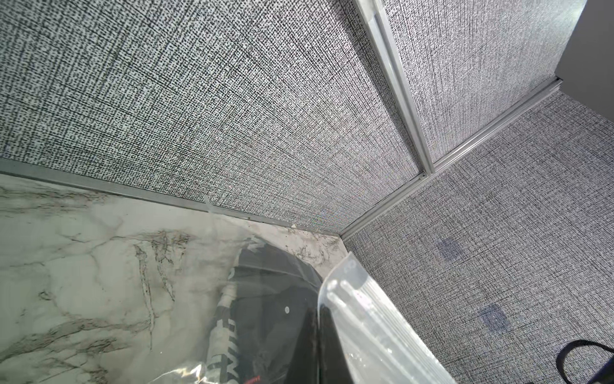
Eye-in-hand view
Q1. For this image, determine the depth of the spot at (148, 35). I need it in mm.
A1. I'd estimate 269 mm.

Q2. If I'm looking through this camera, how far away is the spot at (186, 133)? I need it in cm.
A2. I'd say 37.7 cm.

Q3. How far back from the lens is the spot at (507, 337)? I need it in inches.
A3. 26.2 in, roughly.

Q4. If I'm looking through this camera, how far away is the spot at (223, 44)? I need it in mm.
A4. About 307 mm.

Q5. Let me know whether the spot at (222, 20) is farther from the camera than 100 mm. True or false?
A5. True.

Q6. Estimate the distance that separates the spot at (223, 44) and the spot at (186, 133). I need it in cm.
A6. Around 15.5 cm.

